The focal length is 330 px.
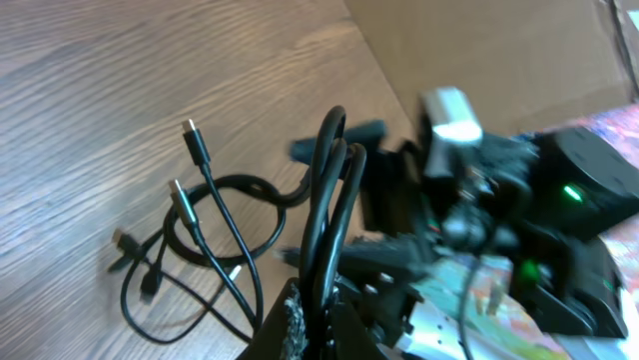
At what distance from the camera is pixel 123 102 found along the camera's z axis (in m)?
0.403

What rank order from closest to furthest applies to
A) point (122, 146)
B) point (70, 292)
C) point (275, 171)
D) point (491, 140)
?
point (491, 140) < point (70, 292) < point (122, 146) < point (275, 171)

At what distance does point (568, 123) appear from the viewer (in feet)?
2.291

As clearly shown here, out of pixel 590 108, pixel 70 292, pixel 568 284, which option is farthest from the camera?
pixel 590 108

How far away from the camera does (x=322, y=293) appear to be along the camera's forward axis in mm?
78

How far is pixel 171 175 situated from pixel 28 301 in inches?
7.45

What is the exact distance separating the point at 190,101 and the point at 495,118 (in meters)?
0.680

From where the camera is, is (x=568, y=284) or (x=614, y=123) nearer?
(x=568, y=284)

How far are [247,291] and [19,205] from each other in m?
0.278

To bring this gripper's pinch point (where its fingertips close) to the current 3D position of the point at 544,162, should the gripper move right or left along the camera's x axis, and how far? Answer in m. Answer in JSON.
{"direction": "right", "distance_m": 0.147}

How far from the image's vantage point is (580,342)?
10.46 inches

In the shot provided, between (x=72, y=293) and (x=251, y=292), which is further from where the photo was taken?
(x=251, y=292)

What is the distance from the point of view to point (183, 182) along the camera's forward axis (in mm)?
435

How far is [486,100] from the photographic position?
75.6 cm

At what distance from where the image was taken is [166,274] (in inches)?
15.48

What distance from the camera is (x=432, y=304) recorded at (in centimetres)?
42.2

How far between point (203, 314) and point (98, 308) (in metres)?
0.118

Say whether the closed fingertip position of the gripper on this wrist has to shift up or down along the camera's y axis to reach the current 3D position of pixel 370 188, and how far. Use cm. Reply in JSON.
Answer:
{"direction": "up", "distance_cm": 2.7}

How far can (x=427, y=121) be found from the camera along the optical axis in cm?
19.0

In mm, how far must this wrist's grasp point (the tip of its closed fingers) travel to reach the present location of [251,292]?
408

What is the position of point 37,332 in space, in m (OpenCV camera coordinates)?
(-0.273, 0.147, 0.311)

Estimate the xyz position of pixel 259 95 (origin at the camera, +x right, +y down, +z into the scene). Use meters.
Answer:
(-0.104, -0.144, 0.550)

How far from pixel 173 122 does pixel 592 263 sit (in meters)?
0.474

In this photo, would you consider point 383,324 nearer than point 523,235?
No

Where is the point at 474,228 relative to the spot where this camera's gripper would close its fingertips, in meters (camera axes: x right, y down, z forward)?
(0.115, 0.002, 0.144)

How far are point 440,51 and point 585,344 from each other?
645 mm

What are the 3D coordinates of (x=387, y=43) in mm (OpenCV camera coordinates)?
(165, -335, 792)
